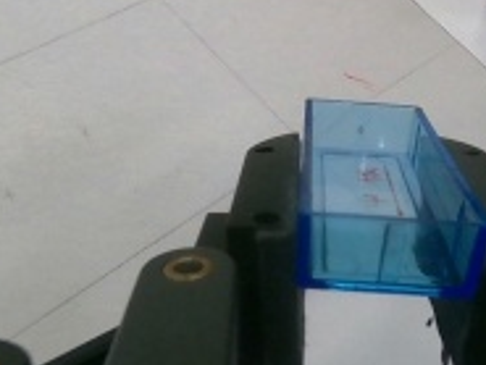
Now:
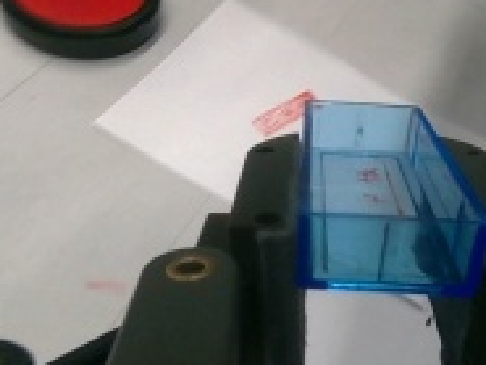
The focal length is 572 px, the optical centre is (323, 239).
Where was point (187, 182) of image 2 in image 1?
[437, 29]
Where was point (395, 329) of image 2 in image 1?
out of view
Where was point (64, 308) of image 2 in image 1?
[325, 85]
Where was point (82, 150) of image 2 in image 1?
out of view
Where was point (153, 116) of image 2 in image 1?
out of view
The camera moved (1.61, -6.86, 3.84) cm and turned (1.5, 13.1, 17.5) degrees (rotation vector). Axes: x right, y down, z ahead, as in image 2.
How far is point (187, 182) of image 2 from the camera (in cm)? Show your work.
Match in image 1: (437, 29)
Lens distortion: small
With the camera's turn undone = (437, 29) rotated by (-1.5, -13.1, -17.5) degrees = (242, 43)
Parallax in y = 43 - 182 = -139 px
Pixels from centre = 43 - 239 = -196 px
Depth = (focal length · move down - pixels from centre · move ahead) / parallax = (572 · (-6.86) - (-196) · 3.84) / (-139) = (-3923.92 - (-752.64)) / (-139) = -3171.28 / (-139) = 22.8 cm
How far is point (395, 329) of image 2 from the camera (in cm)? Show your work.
Match in image 1: out of view, so can't triangulate
Depth ≈ 21.3 cm
